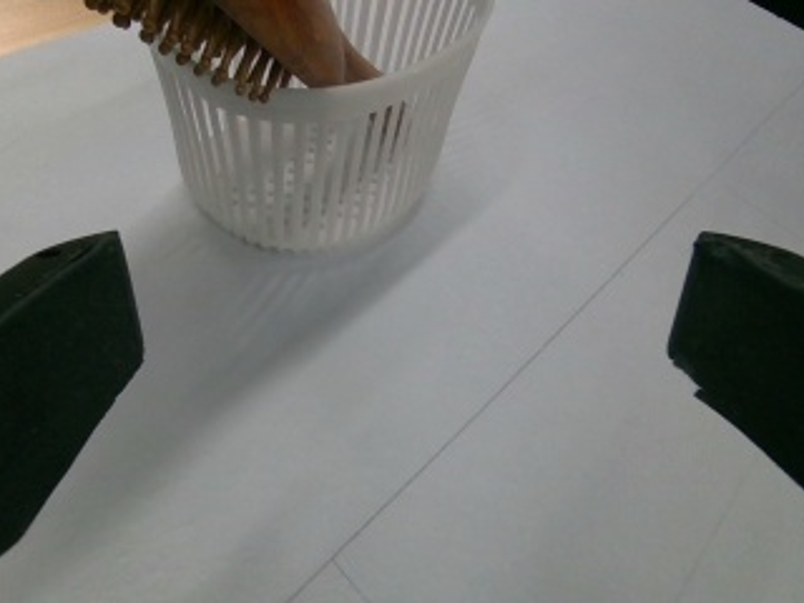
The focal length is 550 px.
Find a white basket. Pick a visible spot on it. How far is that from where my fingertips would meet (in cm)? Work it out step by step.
Where the fingertips would meet: pixel (391, 278), depth ≈ 10.8 cm
White basket: pixel (320, 157), depth ≈ 18.8 cm
Forward = object depth − fingertip depth = 18.8 − 10.8 = 8.0 cm
Right of the fingertips ≈ -2.1 cm
Down from the fingertips ≈ -4.5 cm
Total distance = √(forward² + right² + down²) = √(8.0² + (-2.1)² + (-4.5)²) = 9.4 cm
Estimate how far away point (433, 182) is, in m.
0.285
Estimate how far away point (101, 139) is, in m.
0.267
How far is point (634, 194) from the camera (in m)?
0.304
